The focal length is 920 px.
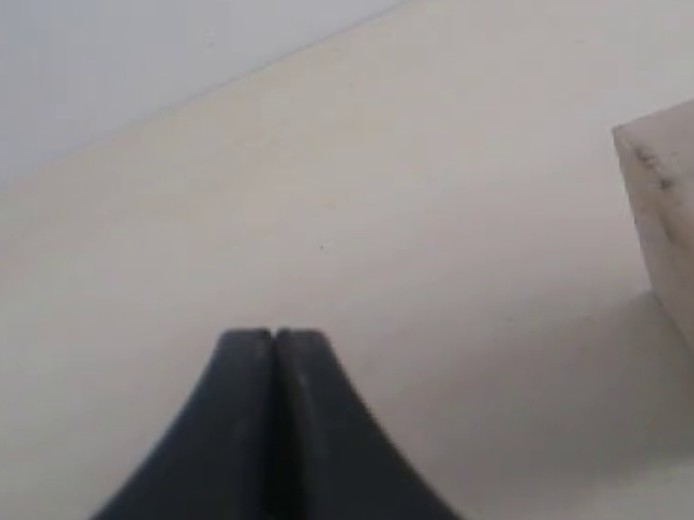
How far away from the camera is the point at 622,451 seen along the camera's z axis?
0.321m

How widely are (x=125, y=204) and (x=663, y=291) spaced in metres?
0.358

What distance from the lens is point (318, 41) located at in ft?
2.194

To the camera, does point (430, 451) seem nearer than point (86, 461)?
Yes

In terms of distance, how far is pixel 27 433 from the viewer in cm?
44.2

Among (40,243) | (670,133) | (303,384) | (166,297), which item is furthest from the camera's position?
(40,243)

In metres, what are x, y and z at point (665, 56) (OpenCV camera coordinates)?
(0.163, -0.105, 0.482)

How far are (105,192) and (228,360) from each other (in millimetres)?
529

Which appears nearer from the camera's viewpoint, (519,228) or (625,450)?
(625,450)

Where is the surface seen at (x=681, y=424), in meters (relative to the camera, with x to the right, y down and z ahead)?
(0.108, 0.052, 0.319)

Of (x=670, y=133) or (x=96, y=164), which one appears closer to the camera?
(x=670, y=133)

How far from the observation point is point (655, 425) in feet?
1.057

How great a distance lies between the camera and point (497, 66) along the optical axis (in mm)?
543

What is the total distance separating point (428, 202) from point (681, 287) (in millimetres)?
169

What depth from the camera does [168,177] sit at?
23.35 inches

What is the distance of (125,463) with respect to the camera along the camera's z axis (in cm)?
40.0

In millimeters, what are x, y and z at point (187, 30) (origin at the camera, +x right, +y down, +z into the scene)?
(-115, -166, 646)

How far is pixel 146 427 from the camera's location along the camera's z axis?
413mm

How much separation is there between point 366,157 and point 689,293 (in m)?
0.246

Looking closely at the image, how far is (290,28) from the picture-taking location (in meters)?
0.660

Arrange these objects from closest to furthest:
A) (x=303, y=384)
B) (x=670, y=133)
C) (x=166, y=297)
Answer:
(x=303, y=384), (x=670, y=133), (x=166, y=297)

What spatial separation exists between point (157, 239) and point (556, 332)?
0.850 ft

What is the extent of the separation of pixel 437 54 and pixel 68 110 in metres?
0.278
